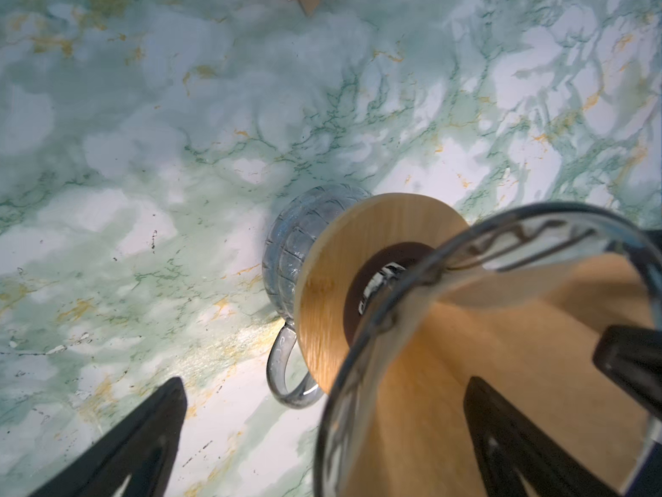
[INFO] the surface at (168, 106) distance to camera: 177 millimetres.
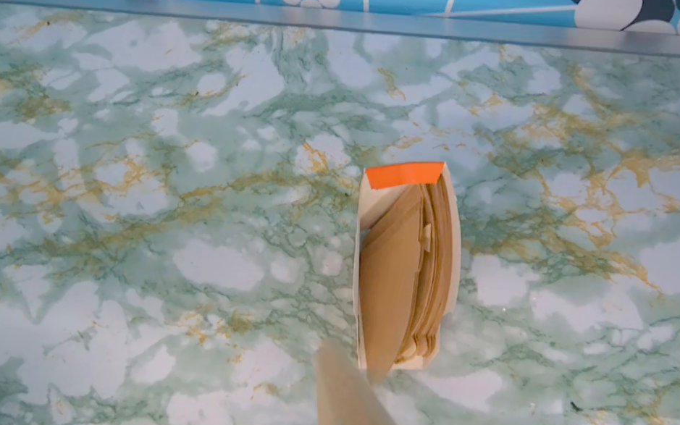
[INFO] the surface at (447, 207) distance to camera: 326 millimetres.
